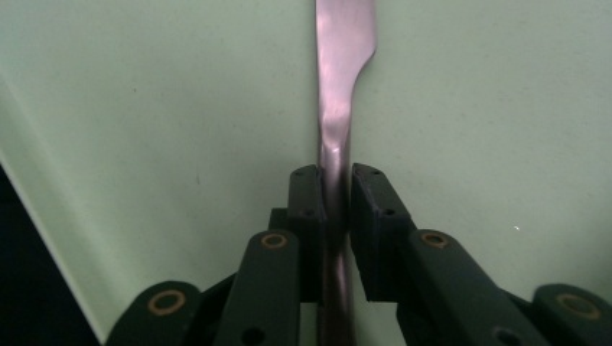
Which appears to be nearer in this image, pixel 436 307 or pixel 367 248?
pixel 436 307

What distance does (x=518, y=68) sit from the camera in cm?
11.0

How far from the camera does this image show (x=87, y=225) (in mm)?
135

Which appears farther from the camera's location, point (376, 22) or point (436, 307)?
point (376, 22)

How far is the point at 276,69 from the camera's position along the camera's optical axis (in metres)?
0.124

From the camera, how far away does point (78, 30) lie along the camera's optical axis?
0.140 m

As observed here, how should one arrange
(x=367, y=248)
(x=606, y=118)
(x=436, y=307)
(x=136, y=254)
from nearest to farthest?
(x=436, y=307) → (x=367, y=248) → (x=606, y=118) → (x=136, y=254)

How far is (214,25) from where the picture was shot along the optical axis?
0.129 meters

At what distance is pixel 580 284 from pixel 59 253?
0.194m

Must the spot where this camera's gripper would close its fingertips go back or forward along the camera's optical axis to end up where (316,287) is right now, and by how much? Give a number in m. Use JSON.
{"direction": "back", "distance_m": 0.037}

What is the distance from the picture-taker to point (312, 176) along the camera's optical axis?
91 mm

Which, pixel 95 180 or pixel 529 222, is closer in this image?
pixel 529 222

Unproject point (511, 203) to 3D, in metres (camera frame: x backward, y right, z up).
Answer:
(-0.109, 0.072, -0.011)

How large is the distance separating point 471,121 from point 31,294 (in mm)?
197

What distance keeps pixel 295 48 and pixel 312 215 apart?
0.077 meters

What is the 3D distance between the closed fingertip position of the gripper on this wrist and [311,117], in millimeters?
30

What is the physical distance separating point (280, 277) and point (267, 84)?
0.086 metres

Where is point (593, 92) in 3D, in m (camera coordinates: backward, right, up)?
(-0.105, 0.097, 0.027)

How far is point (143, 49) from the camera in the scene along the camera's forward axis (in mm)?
134

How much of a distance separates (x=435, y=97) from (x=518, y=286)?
0.072m

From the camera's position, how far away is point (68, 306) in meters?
0.136

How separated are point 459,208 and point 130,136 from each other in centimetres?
13.5

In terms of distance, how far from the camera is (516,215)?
108 millimetres

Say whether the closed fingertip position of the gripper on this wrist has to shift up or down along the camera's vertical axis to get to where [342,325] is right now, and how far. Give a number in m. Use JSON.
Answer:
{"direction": "down", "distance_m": 0.038}

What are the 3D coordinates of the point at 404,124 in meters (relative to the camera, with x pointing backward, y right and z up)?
(-0.115, 0.037, 0.018)

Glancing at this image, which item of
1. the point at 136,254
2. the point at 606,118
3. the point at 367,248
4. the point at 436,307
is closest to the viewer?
the point at 436,307

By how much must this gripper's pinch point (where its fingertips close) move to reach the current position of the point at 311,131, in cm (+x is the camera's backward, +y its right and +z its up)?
(-0.9, -0.7, 2.2)
